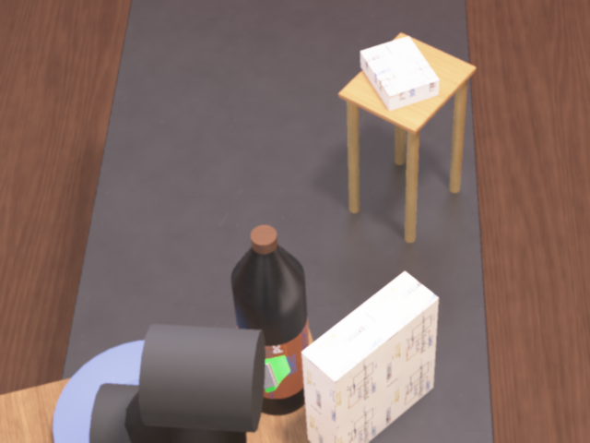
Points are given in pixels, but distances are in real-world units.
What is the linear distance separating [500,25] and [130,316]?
2.037 m

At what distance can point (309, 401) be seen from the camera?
64.15 inches

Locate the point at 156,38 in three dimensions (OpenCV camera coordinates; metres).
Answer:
(-0.230, -0.303, 2.220)

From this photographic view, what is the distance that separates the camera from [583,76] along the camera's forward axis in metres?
3.468

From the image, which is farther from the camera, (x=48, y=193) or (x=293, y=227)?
(x=48, y=193)

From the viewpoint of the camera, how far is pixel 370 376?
5.218 ft

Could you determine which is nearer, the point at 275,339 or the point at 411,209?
the point at 275,339

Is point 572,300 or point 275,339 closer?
point 275,339

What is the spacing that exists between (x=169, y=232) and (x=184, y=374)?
899 millimetres

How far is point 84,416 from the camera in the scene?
5.689 feet

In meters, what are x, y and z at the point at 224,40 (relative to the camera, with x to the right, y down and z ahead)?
(-0.116, -0.299, 2.209)

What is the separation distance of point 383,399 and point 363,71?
0.444 meters

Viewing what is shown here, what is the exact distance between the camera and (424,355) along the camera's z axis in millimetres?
1670

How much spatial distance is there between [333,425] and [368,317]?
5.50 inches

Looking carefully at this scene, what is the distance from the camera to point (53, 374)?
9.628ft

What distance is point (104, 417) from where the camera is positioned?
3.876ft

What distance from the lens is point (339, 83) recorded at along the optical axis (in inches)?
83.85
